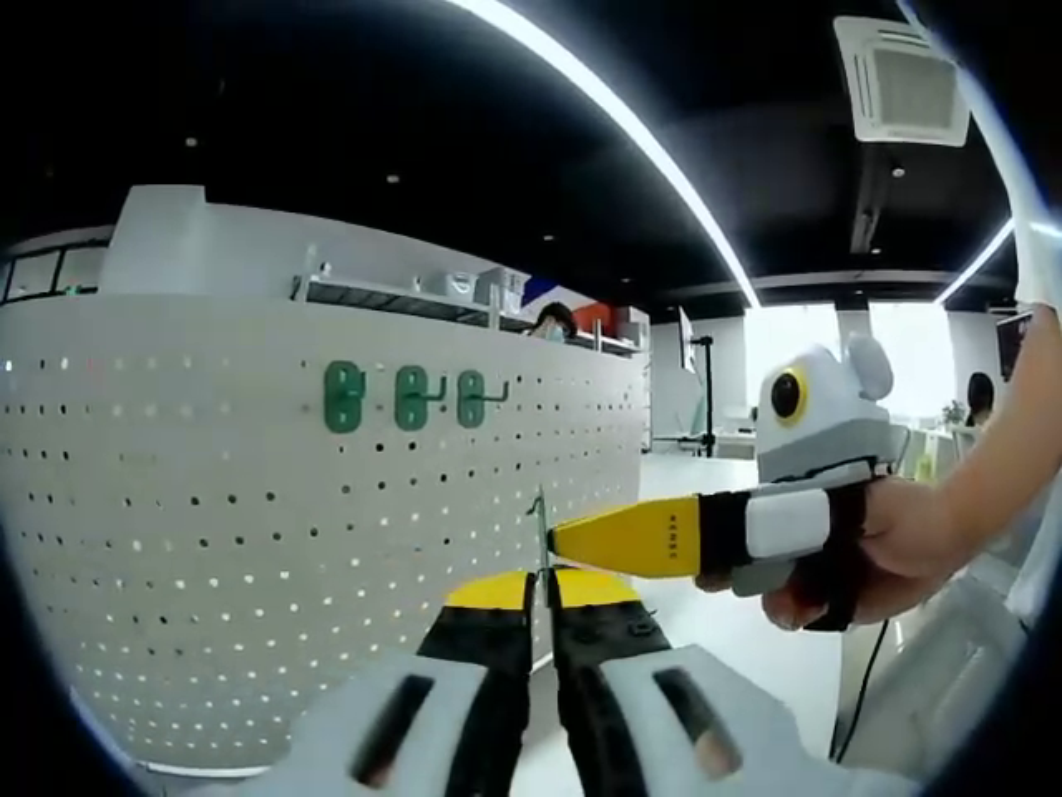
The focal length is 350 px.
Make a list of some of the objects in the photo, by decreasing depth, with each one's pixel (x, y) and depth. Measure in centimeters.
1. black tripod stand: [707, 437]; 199.8 cm
2. green pegboard hook: [472, 394]; 27.1 cm
3. green pegboard hook: [412, 397]; 23.1 cm
4. green pegboard hook: [344, 384]; 19.6 cm

